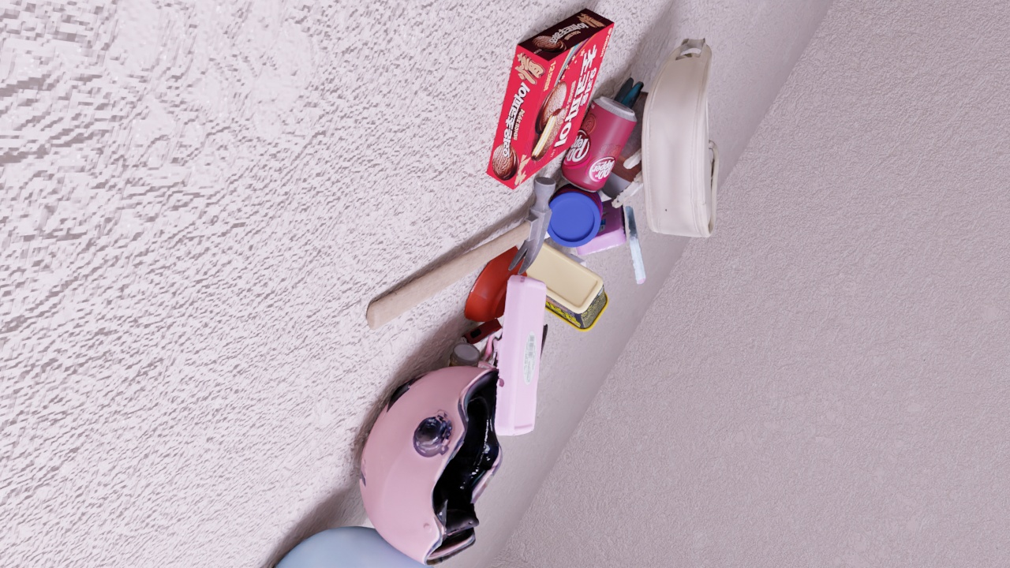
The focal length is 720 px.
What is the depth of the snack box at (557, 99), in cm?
76.4
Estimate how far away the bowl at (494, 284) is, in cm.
99.9
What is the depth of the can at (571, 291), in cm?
109.0
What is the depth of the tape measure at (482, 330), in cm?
104.0
